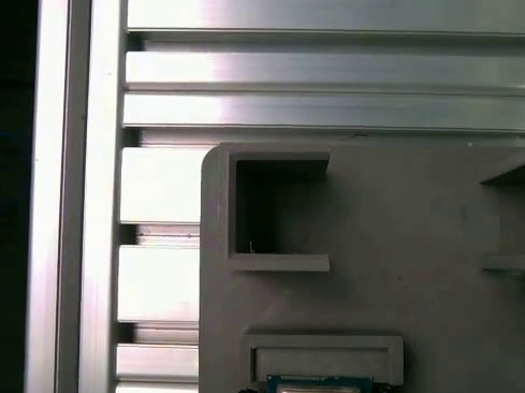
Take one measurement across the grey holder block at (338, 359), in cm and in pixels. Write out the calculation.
Real size ≈ 5.7 cm
Endpoints: (242, 359), (403, 359)
Size in the image = 403 − 242 = 161 px
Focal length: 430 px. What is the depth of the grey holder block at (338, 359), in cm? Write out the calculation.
Depth = focal length × real size ÷ size in the image = 430 × 5.7 ÷ 161 = 15.2 cm
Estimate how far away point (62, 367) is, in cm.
17.1
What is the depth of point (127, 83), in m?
0.17
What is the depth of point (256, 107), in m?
0.17
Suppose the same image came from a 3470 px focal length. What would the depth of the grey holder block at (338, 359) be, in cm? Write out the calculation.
Depth = focal length × real size ÷ size in the image = 3470 × 5.7 ÷ 161 = 122.9 cm
